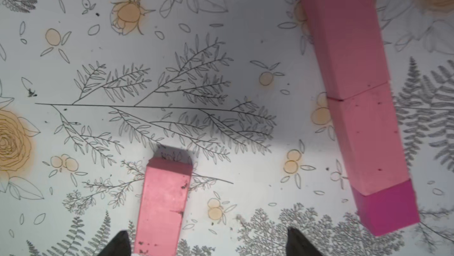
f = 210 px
For a person facing the camera, which one is on their right, the magenta cube at 387,208 or the lone pink brick at 164,212?
Answer:
The lone pink brick.
Suppose a pointer is wrongly resting on the lone pink brick at 164,212 instead of the magenta cube at 387,208. To fix it, should it slide right or left in the picture?
Answer:
Right.
